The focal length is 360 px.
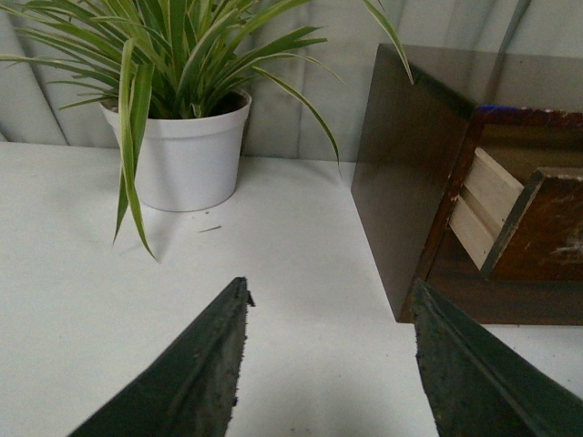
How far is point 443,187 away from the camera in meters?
0.266

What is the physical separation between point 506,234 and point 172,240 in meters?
0.347

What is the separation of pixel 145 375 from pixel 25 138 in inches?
28.35

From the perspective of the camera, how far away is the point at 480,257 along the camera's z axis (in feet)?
0.790

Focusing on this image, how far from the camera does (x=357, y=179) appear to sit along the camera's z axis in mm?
524

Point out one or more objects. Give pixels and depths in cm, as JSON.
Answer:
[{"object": "pulled-out drawer", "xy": [546, 228], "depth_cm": 20.7}, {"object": "pot", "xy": [187, 156], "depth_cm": 42.3}]

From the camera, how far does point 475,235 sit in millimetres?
248

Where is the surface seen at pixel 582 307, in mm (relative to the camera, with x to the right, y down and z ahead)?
(270, 78, 335)

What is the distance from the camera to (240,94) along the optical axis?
1.653 ft

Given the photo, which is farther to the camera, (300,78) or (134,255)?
(300,78)

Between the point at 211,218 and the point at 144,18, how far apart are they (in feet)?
0.771

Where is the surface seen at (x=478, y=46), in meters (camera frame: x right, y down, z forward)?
(0.268, -0.253, 0.515)

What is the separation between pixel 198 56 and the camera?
356mm

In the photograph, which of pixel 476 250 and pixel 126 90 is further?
pixel 126 90

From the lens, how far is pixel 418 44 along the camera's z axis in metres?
0.509

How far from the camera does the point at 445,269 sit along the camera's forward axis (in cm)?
30.4

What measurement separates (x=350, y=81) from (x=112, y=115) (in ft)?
1.114

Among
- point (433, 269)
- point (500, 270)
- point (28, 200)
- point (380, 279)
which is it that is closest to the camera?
point (500, 270)
